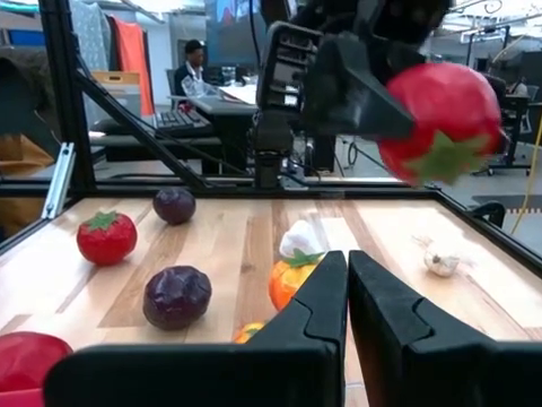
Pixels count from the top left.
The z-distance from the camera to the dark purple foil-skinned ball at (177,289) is 0.36 meters.
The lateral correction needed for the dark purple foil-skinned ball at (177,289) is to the left.
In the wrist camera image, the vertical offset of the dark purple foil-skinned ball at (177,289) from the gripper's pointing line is 0.15 meters down.
